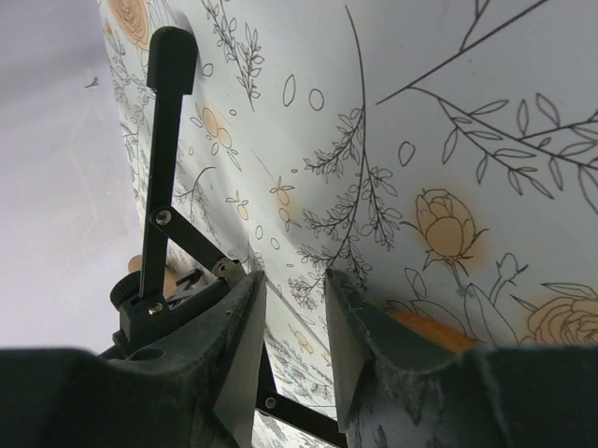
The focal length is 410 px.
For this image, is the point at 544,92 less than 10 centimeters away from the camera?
Yes
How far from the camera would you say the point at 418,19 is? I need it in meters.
Around 0.077 meters.
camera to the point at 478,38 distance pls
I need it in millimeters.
71 millimeters.
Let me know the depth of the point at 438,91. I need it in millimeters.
Depth: 81 millimeters.
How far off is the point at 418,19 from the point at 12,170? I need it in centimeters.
Best guess: 28.8 centimeters.
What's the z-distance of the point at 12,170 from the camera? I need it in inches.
It's roughly 10.6 inches from the lens.
